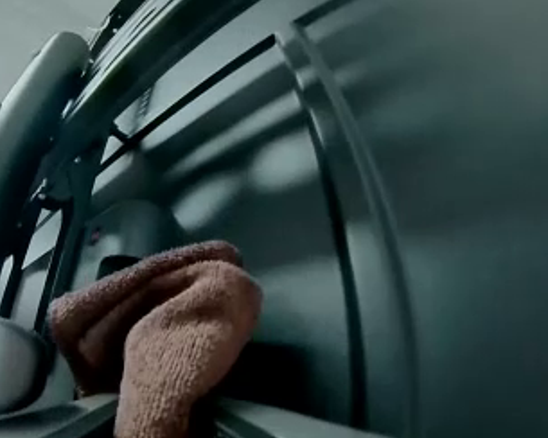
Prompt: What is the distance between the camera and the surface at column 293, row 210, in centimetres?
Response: I'd estimate 13.8 cm.

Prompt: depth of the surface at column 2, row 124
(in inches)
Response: Roughly 4.7 in from the viewpoint.

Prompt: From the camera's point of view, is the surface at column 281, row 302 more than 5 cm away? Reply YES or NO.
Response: YES

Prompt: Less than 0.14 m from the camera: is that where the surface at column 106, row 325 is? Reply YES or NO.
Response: YES

